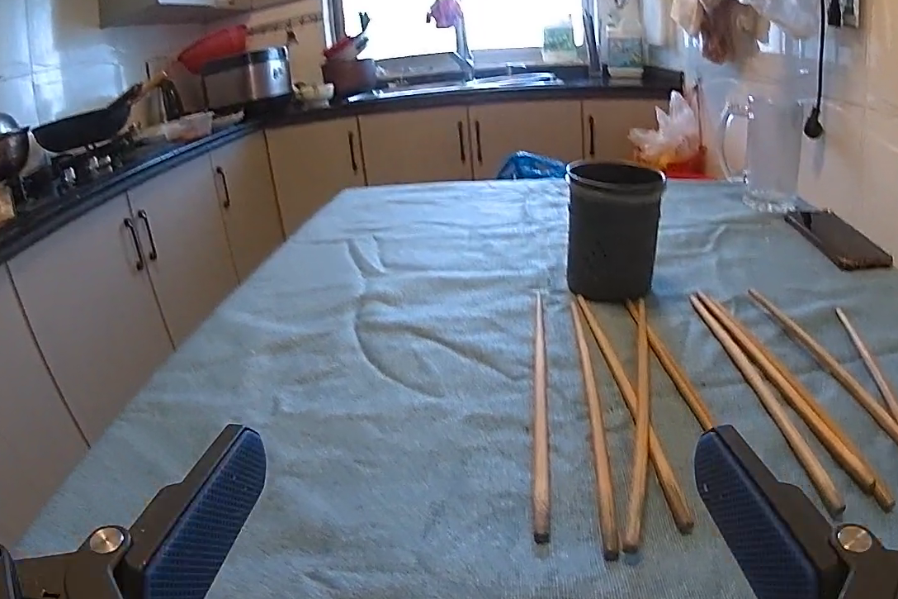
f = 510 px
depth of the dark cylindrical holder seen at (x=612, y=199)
36.7 cm

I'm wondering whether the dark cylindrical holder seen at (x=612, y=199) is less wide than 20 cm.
yes

